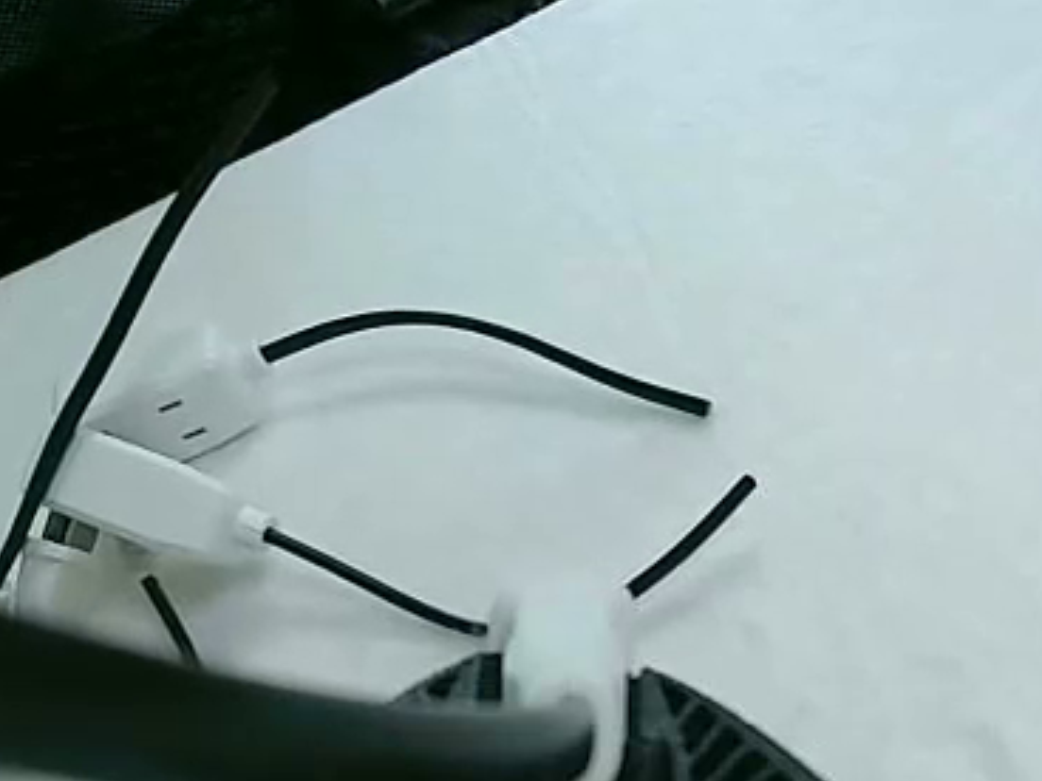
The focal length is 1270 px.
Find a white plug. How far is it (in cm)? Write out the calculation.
Location: (193, 394)
Opposite edges: (146, 363), (229, 439)
Span in the image = √((229 − 146)² + (439 − 363)²) = 113 px
Real span ≈ 2.9 cm
Distance from the camera = focal length × real span / span in the image = 1270 × 2.9 / 113 = 32.6 cm
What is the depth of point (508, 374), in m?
0.334
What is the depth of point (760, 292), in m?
0.323
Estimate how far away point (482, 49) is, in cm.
42.0
